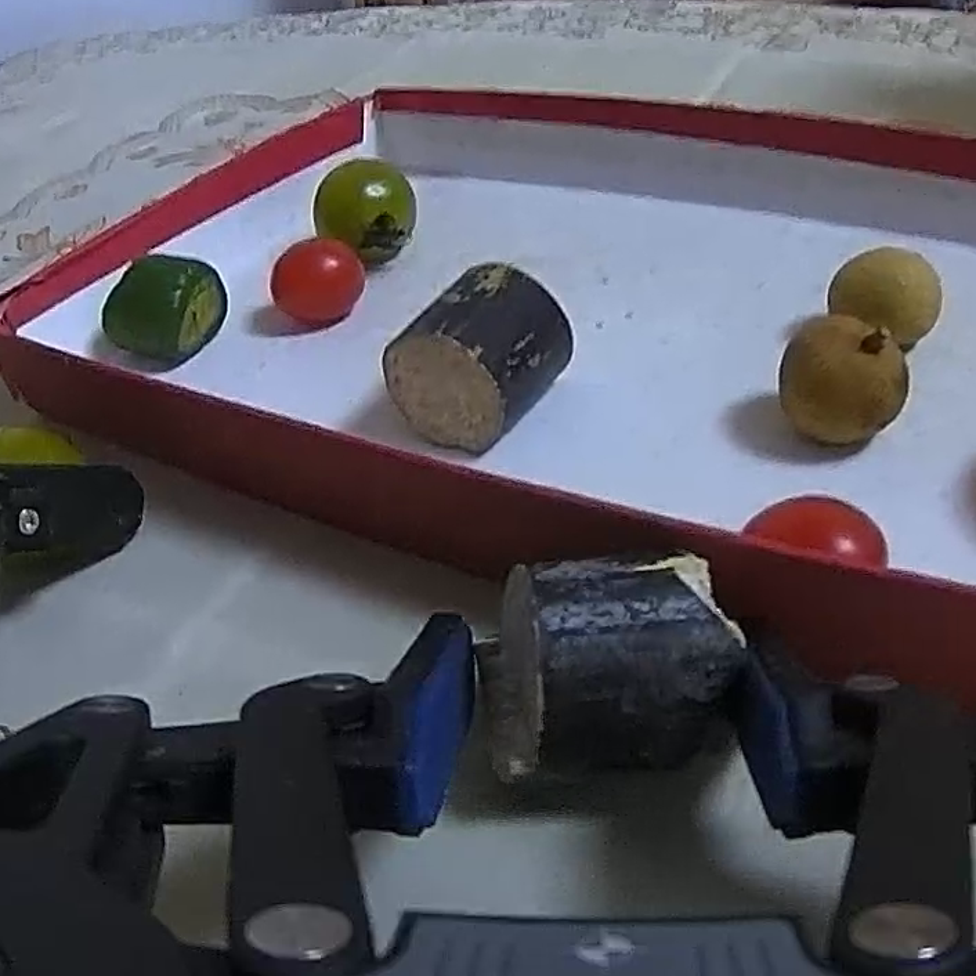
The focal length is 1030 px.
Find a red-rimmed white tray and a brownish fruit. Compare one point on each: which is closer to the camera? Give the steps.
Red-rimmed white tray: pixel (687, 235), depth ≈ 33.0 cm
Brownish fruit: pixel (841, 379), depth ≈ 21.9 cm
Comparison: 21.9 < 33.0
Closer to the camera: brownish fruit
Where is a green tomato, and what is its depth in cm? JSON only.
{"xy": [365, 205], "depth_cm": 32.0}
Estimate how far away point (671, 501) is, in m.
0.22
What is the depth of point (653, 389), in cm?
25.9
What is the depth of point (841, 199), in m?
0.33
